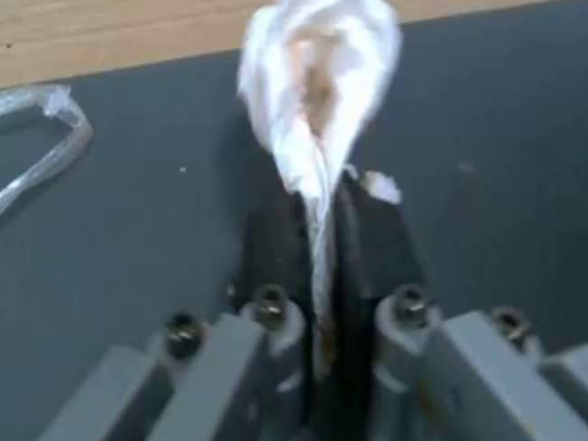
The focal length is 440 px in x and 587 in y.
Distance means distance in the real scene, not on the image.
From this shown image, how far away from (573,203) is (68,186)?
142mm

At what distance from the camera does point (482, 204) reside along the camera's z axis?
0.120 m

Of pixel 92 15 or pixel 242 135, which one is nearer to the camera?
pixel 242 135

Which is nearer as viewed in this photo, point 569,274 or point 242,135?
point 569,274

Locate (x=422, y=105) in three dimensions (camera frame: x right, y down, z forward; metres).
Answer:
(0.041, -0.028, 0.141)

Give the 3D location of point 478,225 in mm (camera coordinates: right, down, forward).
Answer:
(48, 1, 116)

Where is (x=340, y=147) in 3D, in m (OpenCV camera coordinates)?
(0.013, -0.016, 0.124)

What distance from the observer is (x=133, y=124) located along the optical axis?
143 millimetres

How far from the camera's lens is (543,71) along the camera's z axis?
0.483 feet

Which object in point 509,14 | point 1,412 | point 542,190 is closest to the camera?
point 1,412

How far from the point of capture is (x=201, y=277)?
111 mm

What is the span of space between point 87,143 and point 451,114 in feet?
0.380

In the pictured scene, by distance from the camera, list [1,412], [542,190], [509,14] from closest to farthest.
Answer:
[1,412] → [542,190] → [509,14]

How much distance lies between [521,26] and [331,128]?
0.086m

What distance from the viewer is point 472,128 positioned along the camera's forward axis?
0.444 ft

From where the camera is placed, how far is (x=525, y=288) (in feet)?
0.350

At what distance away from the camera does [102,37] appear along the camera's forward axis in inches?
6.77

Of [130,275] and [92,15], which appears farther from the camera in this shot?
[92,15]

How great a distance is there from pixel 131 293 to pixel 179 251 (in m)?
0.015

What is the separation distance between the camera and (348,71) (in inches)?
5.26

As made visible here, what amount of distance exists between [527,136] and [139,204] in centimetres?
11.5

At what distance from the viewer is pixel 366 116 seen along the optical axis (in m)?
0.130

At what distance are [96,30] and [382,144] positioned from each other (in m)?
0.124
